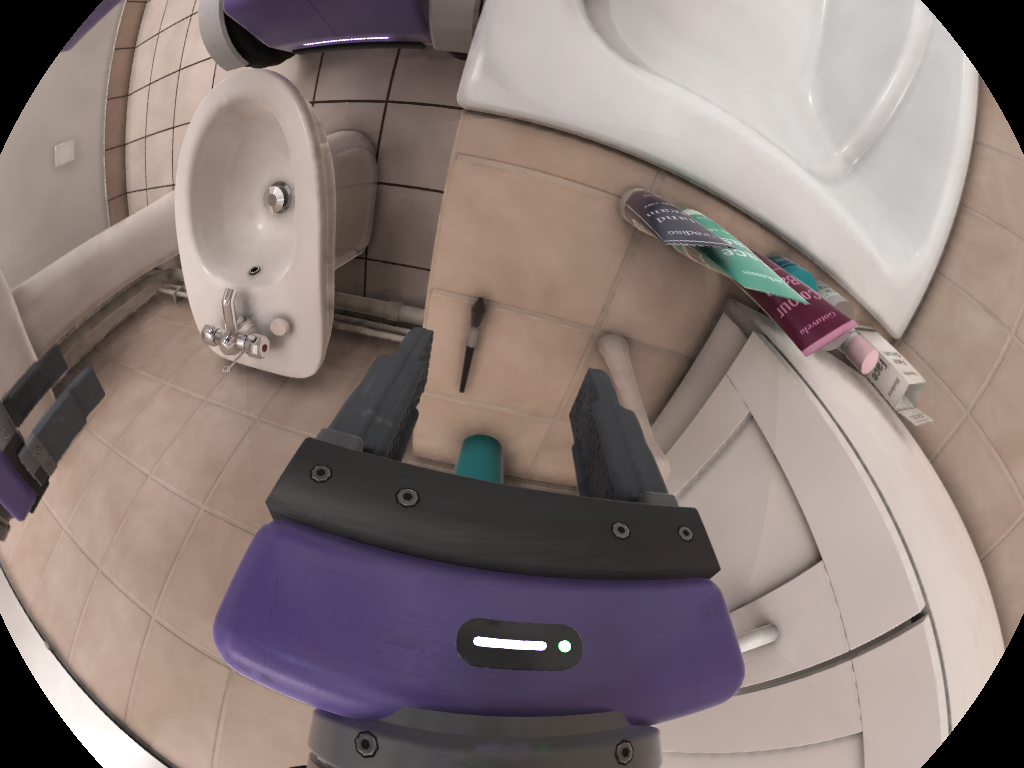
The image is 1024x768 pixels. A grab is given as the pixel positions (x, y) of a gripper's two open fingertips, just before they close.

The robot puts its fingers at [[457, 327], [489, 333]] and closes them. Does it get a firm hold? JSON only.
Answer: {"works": true}

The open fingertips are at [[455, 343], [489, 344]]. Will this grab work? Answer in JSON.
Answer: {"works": true}

